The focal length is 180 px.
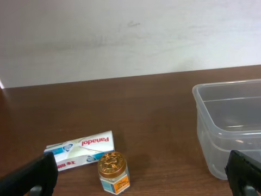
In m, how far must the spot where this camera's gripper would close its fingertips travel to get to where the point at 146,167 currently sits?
0.212

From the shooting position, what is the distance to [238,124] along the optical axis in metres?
0.321

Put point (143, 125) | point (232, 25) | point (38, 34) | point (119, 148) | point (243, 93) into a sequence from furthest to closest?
1. point (38, 34)
2. point (232, 25)
3. point (143, 125)
4. point (119, 148)
5. point (243, 93)

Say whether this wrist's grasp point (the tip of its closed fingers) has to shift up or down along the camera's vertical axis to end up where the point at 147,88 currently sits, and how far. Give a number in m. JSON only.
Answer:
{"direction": "up", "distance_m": 0.063}

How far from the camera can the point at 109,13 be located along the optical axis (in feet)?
1.780

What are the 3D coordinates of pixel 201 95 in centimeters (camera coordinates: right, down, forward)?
(12.2, -0.4, 29.5)

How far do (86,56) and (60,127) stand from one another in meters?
0.282

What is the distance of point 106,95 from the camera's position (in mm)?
537

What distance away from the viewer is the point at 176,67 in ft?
1.987

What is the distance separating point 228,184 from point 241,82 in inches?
6.40

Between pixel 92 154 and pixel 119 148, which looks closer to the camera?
pixel 92 154

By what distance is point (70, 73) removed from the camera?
0.648 m

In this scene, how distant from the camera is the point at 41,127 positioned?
1.440 ft

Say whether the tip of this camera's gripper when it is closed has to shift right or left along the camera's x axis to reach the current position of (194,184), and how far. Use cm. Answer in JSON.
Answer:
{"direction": "right", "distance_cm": 8.7}

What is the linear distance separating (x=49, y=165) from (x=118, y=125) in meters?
0.313

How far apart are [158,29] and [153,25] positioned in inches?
0.85

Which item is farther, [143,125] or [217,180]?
[143,125]

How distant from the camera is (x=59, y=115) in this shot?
1.564 feet

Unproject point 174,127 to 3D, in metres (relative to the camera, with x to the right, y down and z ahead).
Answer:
(0.094, 0.061, 0.366)

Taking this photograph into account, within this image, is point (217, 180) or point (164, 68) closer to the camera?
point (217, 180)

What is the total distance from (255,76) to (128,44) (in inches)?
16.08

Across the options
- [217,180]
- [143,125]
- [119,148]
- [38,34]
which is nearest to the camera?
[217,180]

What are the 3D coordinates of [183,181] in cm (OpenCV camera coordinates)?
(7.9, 12.5, 25.7)

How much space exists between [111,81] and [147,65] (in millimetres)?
136

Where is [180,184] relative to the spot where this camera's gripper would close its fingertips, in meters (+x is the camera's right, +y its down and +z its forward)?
(0.068, 0.094, 0.159)

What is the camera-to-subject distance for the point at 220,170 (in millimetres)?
237

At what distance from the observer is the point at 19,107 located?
1.812 feet
